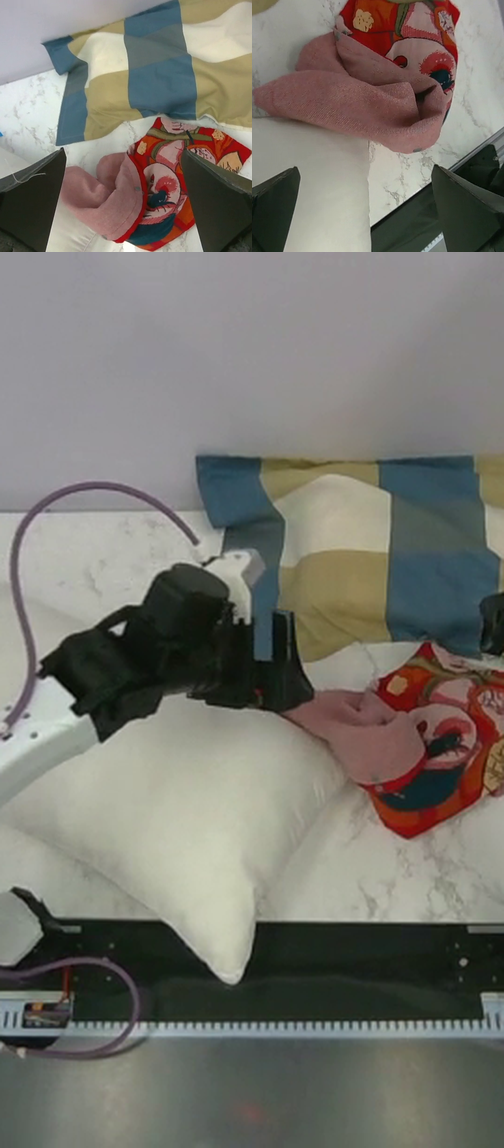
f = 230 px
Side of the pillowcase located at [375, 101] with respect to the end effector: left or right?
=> Right
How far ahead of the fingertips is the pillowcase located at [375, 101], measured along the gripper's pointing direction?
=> 0.109 m
